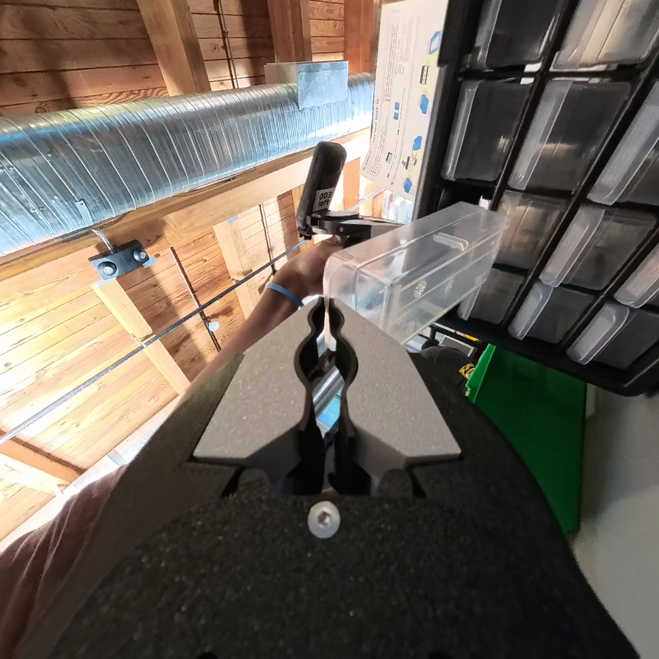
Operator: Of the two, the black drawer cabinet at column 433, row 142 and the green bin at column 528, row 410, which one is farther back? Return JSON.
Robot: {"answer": "green bin"}
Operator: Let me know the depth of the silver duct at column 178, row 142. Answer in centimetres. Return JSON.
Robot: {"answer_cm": 160.9}
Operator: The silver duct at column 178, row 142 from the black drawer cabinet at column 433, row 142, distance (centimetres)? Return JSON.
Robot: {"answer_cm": 195.1}
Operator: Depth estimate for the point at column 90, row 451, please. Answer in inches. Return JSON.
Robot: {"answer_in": 110.1}
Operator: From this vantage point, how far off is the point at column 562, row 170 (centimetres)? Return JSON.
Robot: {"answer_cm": 17.6}
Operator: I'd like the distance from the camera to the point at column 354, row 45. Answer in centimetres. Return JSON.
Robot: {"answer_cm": 336.3}
